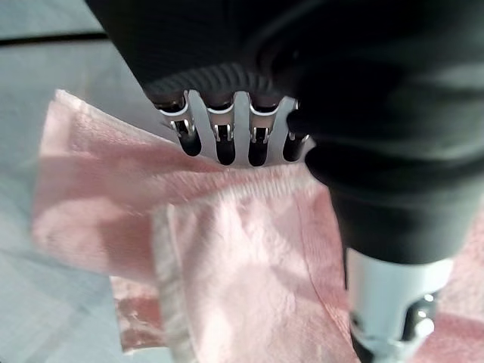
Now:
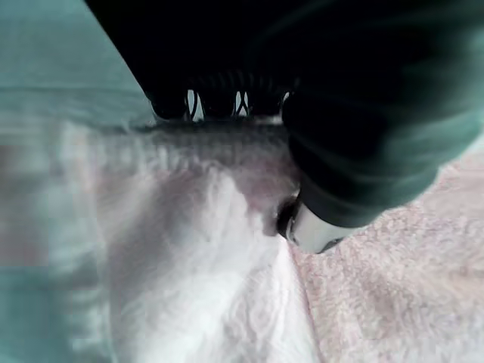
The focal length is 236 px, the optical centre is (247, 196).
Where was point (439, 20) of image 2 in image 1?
on the gripper
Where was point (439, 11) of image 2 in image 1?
on the gripper
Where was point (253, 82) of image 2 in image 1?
on the gripper
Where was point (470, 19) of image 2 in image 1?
on the gripper
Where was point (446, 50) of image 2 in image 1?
on the gripper
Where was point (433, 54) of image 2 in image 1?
on the gripper
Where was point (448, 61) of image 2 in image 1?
on the gripper
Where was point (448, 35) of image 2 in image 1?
on the gripper
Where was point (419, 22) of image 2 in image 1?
on the gripper
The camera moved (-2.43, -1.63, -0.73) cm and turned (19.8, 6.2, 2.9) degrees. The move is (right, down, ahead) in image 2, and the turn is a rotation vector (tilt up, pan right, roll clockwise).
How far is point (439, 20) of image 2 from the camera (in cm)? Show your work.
Match in image 1: it moves with the camera, so can't triangulate
Estimated depth ~ 3.7 cm
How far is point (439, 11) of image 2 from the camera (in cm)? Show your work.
Match in image 1: it moves with the camera, so can't triangulate
Estimated depth ~ 3.5 cm
